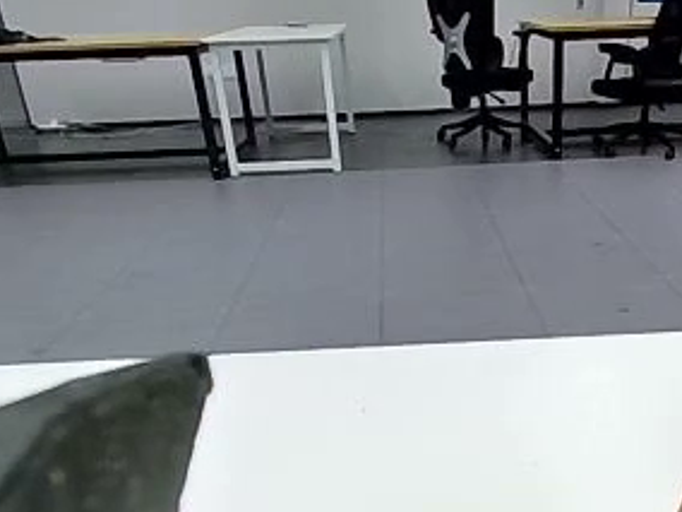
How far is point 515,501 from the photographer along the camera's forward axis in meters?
0.31

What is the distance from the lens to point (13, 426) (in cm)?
7.1

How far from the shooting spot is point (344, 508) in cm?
31.6

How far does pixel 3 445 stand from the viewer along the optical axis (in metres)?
0.07

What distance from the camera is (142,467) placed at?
8.3 cm

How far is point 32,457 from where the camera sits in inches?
2.60

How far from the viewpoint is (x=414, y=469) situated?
33.7 cm
